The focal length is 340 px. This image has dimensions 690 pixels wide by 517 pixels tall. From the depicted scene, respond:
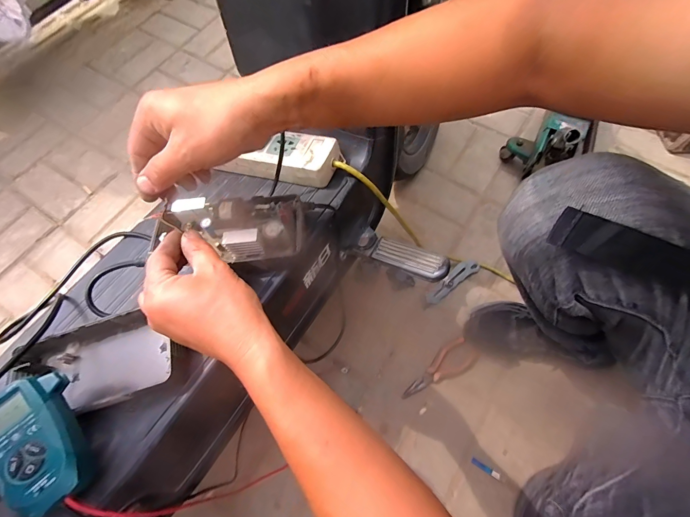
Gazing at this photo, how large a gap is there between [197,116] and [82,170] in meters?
0.818

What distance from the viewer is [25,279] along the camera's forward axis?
28.51 inches

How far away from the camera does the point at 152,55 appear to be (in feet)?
3.348

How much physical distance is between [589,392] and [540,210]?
0.462 meters

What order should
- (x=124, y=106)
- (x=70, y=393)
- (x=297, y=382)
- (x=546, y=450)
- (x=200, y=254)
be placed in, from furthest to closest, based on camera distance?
(x=124, y=106) → (x=546, y=450) → (x=70, y=393) → (x=200, y=254) → (x=297, y=382)

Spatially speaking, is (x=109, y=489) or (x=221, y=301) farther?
(x=109, y=489)

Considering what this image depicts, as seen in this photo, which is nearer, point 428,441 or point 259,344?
point 259,344

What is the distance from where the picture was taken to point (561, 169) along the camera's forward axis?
0.300m

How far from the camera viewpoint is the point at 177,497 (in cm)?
34.3

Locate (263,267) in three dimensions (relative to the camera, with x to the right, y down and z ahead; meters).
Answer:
(-0.087, 0.010, 0.358)

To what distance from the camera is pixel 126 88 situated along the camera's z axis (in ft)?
3.123

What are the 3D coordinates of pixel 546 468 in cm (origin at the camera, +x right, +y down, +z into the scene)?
(33.4, 35.0, 55.9)

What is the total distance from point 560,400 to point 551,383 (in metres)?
0.029

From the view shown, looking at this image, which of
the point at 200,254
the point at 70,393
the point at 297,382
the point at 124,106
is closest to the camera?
the point at 297,382

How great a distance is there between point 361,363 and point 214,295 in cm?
45.6

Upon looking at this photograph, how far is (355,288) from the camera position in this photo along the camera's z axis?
2.262ft

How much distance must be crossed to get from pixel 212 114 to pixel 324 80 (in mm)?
85

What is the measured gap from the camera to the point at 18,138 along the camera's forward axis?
0.871 meters

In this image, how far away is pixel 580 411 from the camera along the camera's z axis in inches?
22.53

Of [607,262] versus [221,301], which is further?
[607,262]

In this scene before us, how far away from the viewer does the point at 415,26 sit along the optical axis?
0.247 m

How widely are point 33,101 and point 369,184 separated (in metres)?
1.076

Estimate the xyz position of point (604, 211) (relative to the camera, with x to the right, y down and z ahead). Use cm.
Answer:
(20.1, -3.7, 26.1)
